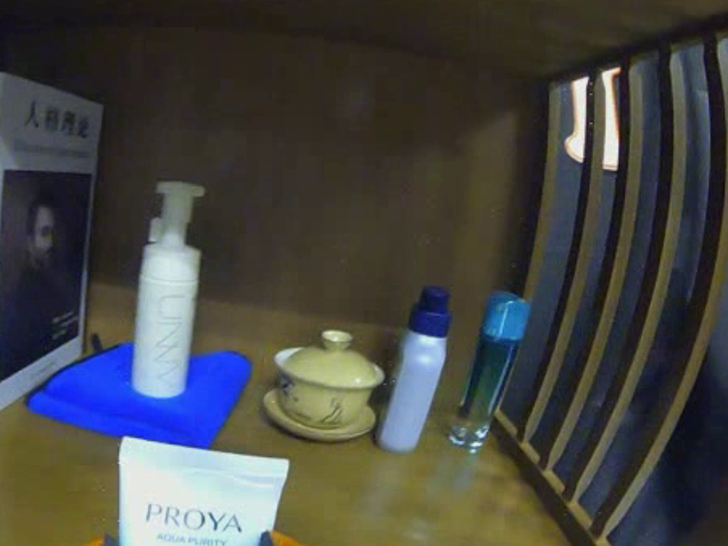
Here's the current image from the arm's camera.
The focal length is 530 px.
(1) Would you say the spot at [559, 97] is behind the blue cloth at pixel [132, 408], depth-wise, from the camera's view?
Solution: yes
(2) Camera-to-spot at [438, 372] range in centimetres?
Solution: 36.7 centimeters, roughly.
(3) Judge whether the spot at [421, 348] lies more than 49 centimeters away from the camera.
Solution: no
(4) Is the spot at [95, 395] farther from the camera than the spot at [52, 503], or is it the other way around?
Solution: It would be the spot at [95, 395].
